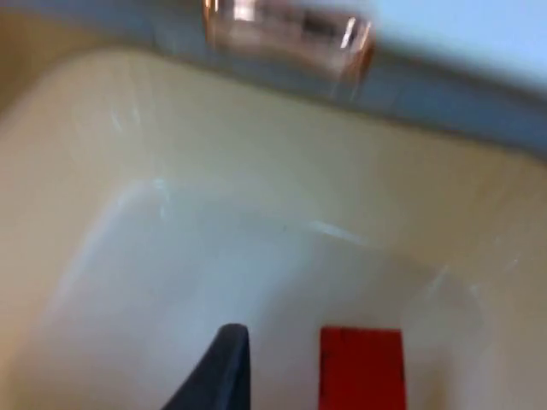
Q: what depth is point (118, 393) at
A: 33.0 centimeters
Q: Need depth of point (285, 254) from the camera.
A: 38.9 centimeters
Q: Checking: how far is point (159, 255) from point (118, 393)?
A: 9.9 centimeters
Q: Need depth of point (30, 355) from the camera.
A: 33.6 centimeters
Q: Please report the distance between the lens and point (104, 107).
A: 33.8 centimeters
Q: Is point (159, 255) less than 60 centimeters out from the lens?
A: Yep
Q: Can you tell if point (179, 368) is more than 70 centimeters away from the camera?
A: Nope
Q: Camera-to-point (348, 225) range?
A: 39.0 centimeters
